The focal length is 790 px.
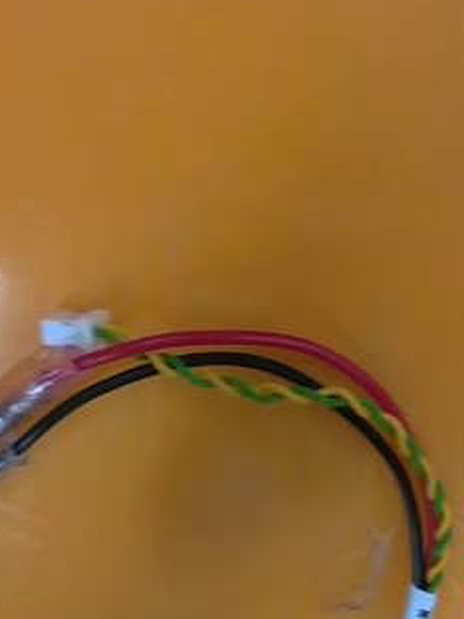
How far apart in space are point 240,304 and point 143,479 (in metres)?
0.033

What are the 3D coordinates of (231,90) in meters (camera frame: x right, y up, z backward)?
(0.000, 0.028, -0.102)

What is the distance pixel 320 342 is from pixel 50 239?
0.041 metres

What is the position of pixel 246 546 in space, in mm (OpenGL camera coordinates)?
(2, -39, -126)

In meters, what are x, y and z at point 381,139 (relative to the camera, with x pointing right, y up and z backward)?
(0.020, 0.022, -0.104)

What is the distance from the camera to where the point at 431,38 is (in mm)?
100

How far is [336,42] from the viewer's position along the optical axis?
10.0cm

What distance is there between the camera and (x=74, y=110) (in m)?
0.103

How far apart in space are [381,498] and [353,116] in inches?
2.34

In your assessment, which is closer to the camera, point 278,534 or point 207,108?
point 207,108

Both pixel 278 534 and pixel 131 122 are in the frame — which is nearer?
pixel 131 122

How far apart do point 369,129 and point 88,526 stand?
0.246 feet

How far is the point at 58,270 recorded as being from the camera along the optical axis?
0.111 meters

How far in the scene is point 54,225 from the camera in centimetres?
10.9

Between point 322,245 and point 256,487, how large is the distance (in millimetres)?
40

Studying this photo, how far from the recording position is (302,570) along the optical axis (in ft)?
0.420

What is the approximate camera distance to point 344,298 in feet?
0.366

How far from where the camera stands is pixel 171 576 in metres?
0.129

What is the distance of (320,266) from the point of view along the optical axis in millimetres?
110

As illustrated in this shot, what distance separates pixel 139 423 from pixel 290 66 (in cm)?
5.6
